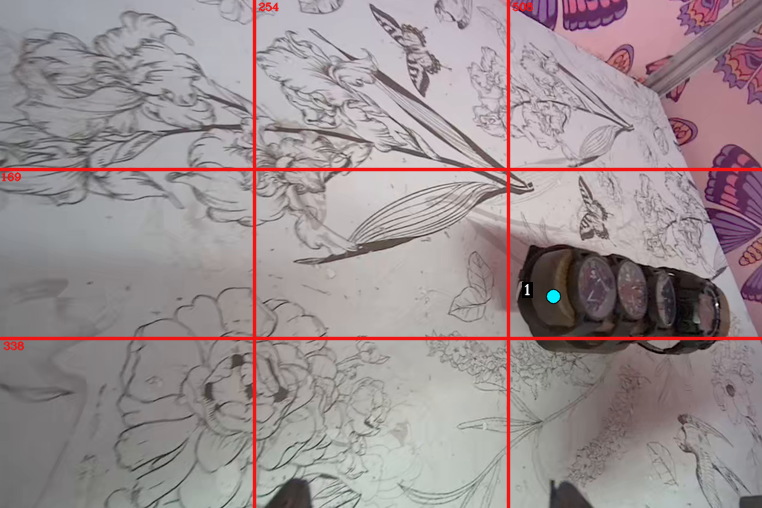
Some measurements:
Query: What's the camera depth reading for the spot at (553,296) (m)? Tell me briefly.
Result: Maybe 0.259 m.
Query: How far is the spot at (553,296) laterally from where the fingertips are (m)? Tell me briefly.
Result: It's 0.077 m to the right.
